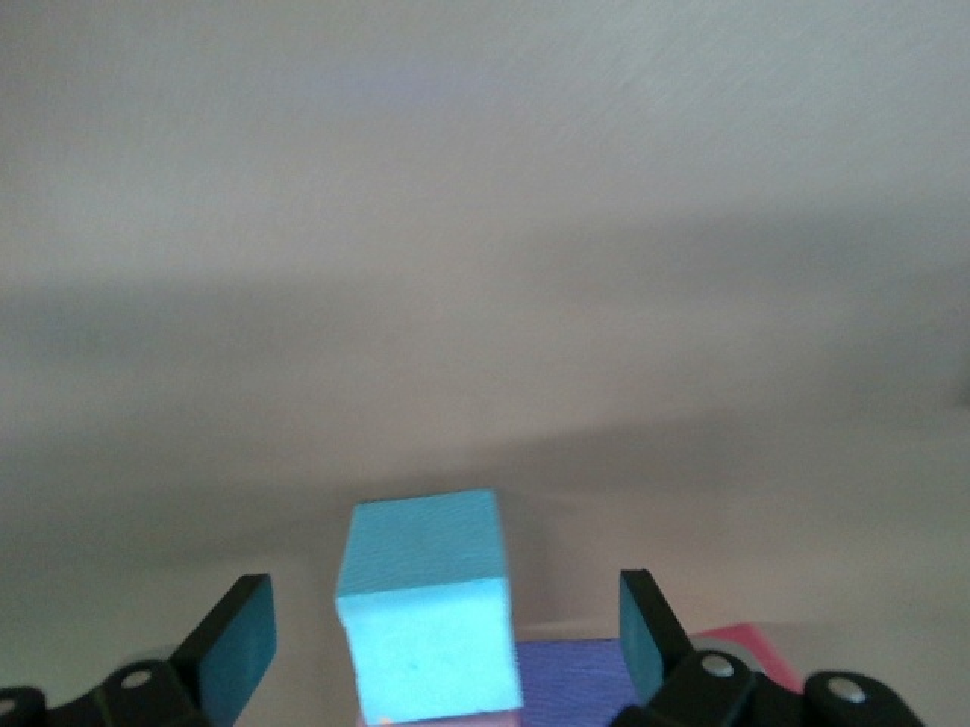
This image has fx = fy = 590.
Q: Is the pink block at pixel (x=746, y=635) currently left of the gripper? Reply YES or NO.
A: NO.
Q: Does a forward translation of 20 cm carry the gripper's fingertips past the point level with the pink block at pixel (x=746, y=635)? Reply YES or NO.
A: YES.
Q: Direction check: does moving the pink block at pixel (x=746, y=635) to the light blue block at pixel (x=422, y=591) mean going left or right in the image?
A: left
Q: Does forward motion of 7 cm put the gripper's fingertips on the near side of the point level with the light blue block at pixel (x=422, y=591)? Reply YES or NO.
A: NO.
